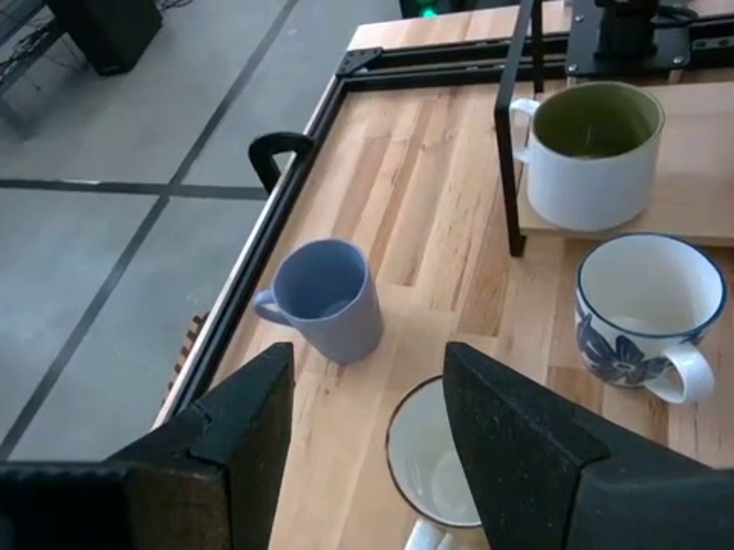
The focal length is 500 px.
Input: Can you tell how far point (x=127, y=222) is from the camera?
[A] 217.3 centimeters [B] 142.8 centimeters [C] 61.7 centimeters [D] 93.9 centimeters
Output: [A]
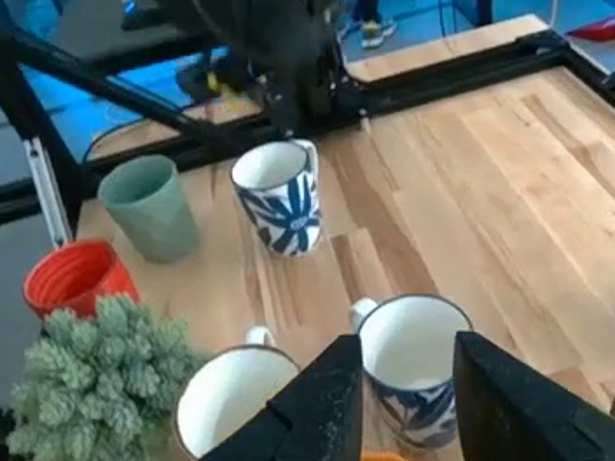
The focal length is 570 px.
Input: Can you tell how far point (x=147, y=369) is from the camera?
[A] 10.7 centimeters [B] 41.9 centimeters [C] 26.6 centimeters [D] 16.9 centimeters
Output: [B]
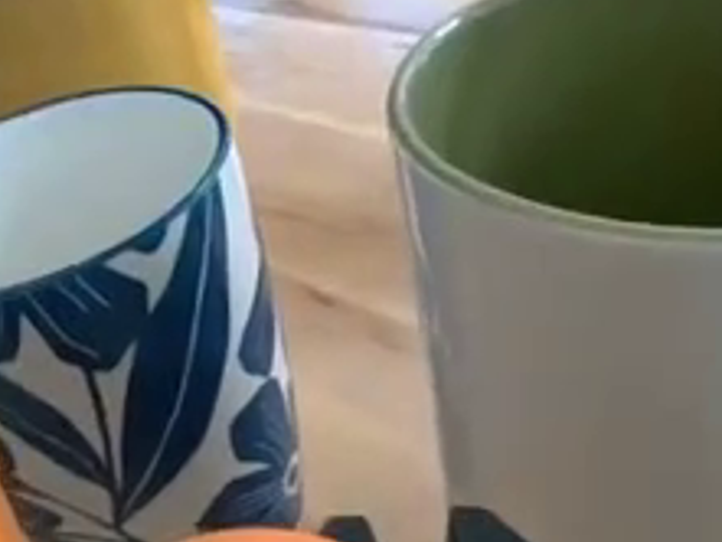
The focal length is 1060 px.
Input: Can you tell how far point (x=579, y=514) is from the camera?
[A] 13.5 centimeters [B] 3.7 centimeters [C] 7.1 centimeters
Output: [A]
